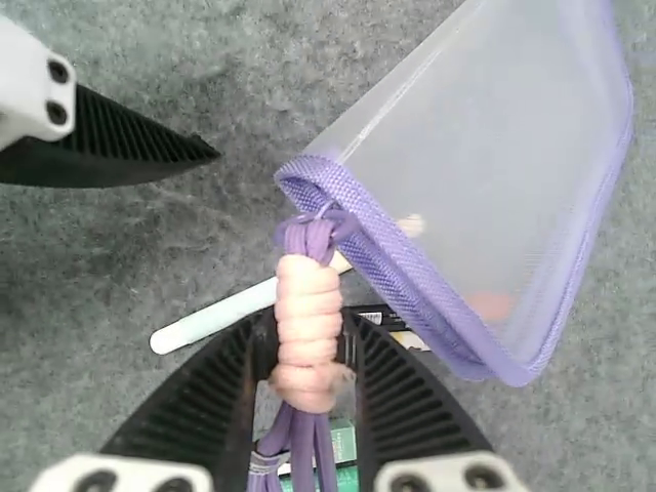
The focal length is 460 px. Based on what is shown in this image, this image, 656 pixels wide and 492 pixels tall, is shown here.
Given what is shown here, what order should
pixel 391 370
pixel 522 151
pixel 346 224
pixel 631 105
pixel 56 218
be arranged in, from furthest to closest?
pixel 631 105 > pixel 522 151 > pixel 56 218 > pixel 346 224 > pixel 391 370

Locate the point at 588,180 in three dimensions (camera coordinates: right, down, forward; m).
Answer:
(0.149, -0.039, 0.275)

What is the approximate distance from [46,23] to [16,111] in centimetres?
15.2

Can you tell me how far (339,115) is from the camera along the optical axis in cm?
24.5

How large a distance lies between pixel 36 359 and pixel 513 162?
0.834ft

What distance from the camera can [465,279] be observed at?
0.791ft

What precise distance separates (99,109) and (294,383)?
9.3 cm

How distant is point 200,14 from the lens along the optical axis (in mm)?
228

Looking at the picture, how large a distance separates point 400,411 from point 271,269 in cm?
14.9

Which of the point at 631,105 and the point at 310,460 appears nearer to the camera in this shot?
the point at 310,460

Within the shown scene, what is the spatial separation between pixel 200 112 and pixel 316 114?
0.058 meters

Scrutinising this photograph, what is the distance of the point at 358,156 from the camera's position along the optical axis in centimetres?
23.7

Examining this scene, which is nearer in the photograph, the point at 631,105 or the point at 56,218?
the point at 56,218

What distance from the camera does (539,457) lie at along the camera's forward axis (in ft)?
0.883

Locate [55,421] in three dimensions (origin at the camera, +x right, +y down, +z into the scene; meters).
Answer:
(-0.124, 0.077, 0.203)

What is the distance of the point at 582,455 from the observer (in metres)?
0.277

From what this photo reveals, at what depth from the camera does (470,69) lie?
25.5 cm

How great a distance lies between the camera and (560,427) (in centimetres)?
27.4

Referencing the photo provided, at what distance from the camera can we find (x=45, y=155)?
0.110m

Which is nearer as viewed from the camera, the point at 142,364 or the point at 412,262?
the point at 412,262

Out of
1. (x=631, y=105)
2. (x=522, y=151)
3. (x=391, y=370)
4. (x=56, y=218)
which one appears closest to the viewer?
(x=391, y=370)

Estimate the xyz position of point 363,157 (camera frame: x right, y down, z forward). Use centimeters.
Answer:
(1.3, -4.6, 23.7)

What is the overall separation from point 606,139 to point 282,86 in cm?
19.9
